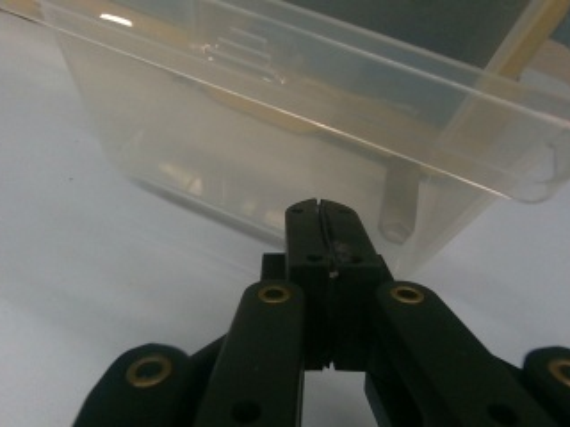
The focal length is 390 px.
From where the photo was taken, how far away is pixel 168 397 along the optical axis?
5.2 centimetres

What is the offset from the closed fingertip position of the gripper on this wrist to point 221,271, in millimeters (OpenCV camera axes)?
(-31, 16, 35)

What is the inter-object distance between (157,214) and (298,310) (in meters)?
0.106

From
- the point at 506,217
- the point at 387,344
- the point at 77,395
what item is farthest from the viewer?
the point at 506,217

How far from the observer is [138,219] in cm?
15.4

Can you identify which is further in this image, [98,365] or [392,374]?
[98,365]

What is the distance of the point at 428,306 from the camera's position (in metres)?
0.069

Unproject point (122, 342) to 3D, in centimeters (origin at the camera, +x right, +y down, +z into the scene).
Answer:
(-5.5, 4.3, 12.8)

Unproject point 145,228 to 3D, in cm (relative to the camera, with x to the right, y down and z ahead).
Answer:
(-5.6, 0.6, 15.3)

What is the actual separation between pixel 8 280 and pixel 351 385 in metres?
0.125

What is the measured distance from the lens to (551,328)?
0.154 m

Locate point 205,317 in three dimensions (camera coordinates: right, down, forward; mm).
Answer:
(-28, 37, 137)

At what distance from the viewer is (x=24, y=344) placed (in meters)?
0.124

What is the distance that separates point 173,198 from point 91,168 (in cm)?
3.9

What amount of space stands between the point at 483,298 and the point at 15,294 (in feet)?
0.577

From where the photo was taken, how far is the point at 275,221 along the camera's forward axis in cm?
15.8

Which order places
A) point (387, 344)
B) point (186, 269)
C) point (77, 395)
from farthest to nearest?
point (186, 269)
point (77, 395)
point (387, 344)

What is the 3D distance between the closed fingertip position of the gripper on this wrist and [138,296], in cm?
6.9

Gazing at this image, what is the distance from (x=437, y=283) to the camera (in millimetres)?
158

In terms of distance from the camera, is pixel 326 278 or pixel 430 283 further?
pixel 430 283

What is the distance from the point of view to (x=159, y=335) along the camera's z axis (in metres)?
0.132

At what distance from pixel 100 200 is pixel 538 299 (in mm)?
185

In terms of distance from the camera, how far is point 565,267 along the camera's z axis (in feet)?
0.564

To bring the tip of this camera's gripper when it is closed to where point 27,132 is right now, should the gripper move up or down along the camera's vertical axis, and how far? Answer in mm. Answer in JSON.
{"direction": "up", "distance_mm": 43}

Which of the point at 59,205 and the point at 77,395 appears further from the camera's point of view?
the point at 59,205

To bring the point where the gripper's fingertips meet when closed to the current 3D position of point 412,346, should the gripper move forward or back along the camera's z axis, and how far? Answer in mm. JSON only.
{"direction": "back", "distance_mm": 53}

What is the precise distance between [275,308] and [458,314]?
111 mm
